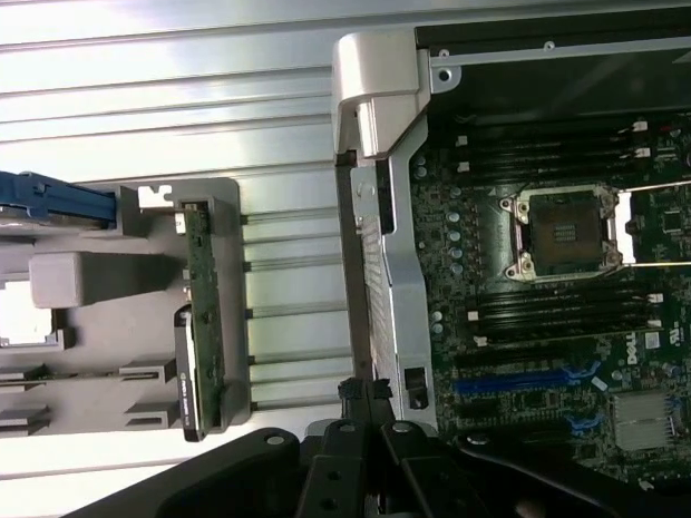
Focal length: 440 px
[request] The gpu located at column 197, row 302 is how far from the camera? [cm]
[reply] approximately 29.3 centimeters
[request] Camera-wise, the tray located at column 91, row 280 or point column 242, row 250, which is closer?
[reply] the tray located at column 91, row 280
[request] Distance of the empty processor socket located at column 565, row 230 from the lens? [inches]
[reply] approximately 14.0 inches
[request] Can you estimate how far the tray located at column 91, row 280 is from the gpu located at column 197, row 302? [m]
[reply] approximately 0.073 meters
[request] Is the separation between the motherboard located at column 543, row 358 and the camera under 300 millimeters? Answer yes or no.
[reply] no
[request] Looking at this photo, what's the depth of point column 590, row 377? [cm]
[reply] approximately 35.9 centimeters
